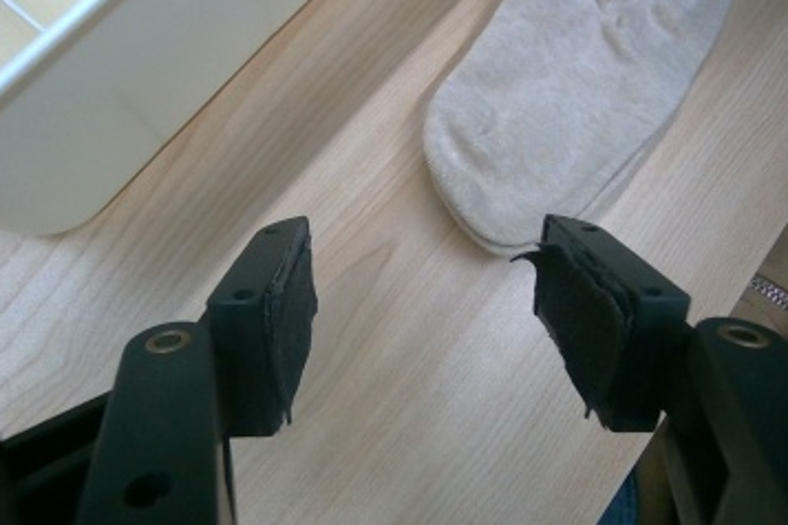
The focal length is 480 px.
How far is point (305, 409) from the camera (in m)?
0.170
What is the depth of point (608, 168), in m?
0.185
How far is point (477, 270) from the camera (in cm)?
18.5
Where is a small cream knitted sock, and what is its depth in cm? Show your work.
Pixel: (559, 95)
Opposite edges: (483, 31), (647, 151)
Span in pixels = sqrt((647 - 483)**2 + (151 - 31)**2) = 203 px
True span ~ 8.0 cm
Depth = focal length * true span / span in pixels = 480 * 8.0 / 203 = 18.9 cm
